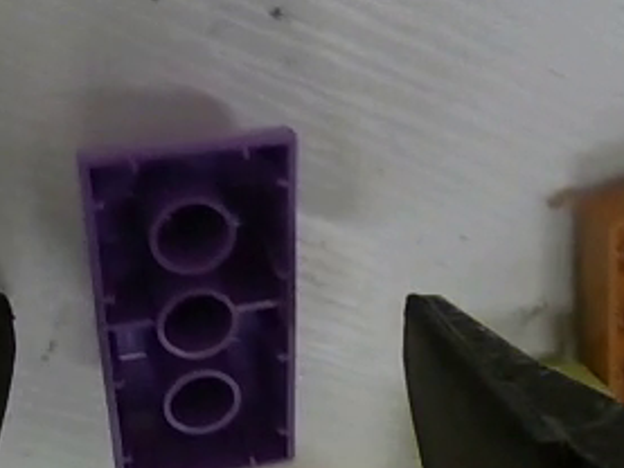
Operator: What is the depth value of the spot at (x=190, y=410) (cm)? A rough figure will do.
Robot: 15 centimetres
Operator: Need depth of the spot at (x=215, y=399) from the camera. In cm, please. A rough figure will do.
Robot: 15 centimetres
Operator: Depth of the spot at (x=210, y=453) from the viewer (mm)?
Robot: 156 millimetres
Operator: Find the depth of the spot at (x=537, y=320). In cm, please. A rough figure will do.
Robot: 19 centimetres
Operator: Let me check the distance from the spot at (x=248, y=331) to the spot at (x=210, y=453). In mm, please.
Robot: 24 millimetres
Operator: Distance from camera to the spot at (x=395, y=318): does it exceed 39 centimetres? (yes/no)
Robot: No
